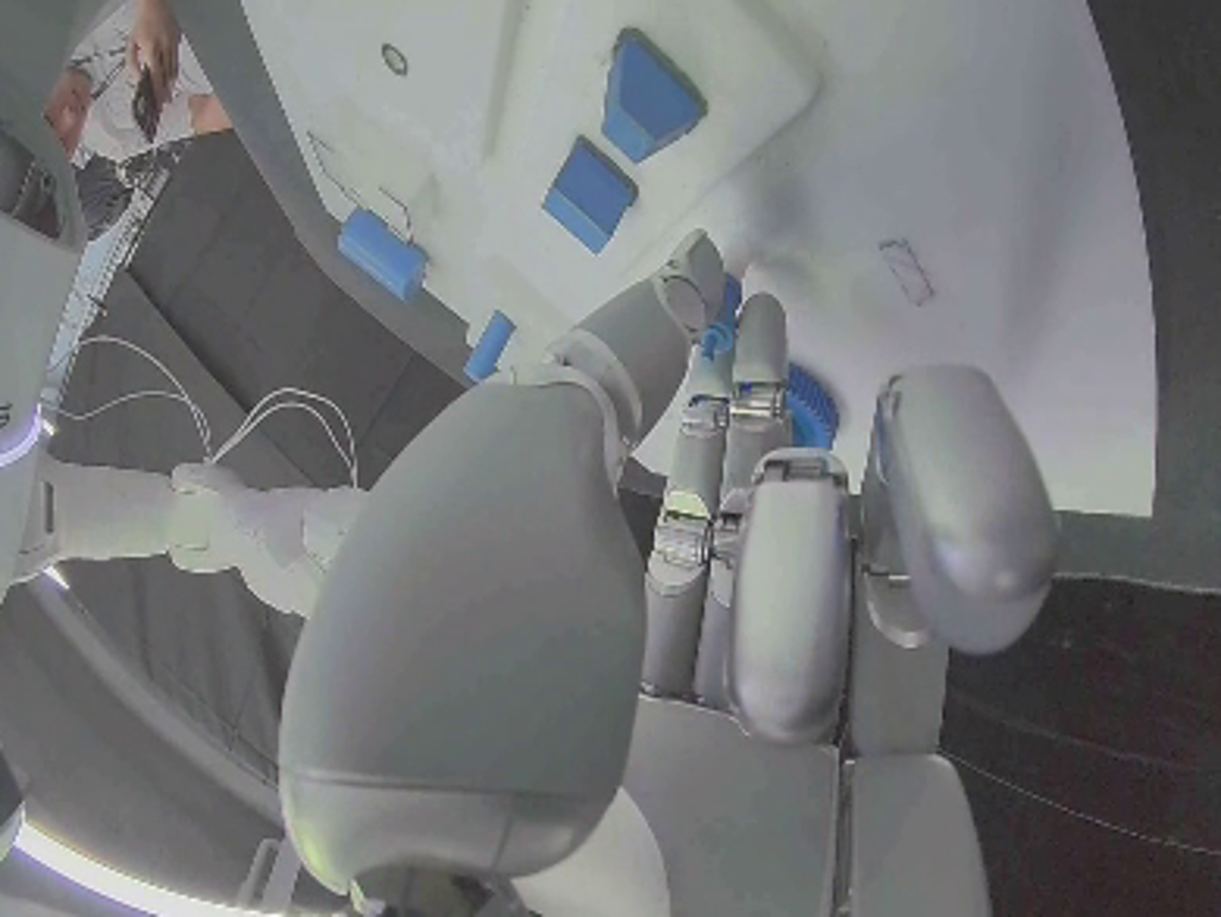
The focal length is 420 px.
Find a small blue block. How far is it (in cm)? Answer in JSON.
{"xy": [590, 195], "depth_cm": 11.2}
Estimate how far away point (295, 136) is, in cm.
22.4
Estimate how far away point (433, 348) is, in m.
0.591
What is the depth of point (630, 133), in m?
0.080
